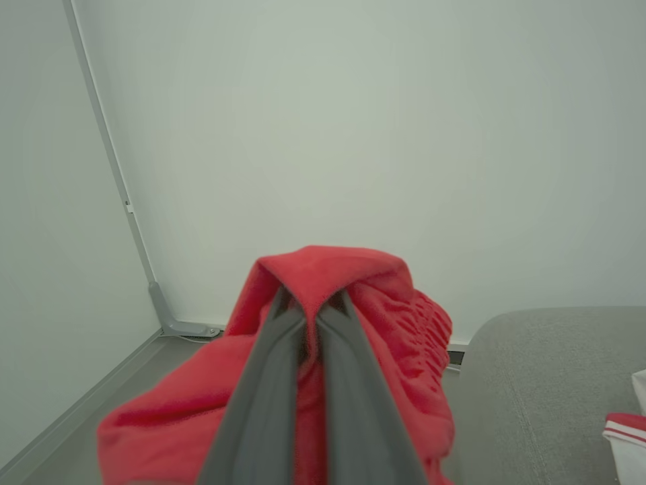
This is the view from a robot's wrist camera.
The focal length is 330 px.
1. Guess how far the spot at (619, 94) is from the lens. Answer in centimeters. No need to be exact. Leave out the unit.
56
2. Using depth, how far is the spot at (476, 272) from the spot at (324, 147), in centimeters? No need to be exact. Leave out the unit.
44
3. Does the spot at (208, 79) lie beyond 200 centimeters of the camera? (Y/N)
N
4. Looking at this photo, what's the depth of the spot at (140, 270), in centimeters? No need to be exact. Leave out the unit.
96
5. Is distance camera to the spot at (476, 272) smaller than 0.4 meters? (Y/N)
N
